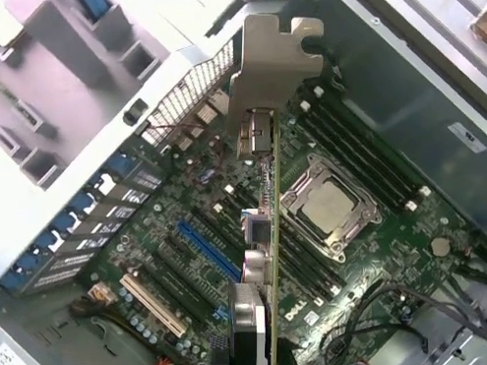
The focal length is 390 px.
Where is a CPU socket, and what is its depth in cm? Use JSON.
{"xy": [328, 207], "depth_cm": 39.7}
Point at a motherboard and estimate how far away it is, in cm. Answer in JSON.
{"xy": [363, 221], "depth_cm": 40.0}
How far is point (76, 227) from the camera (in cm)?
30.4
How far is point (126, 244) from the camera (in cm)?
41.0
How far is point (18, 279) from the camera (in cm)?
29.7
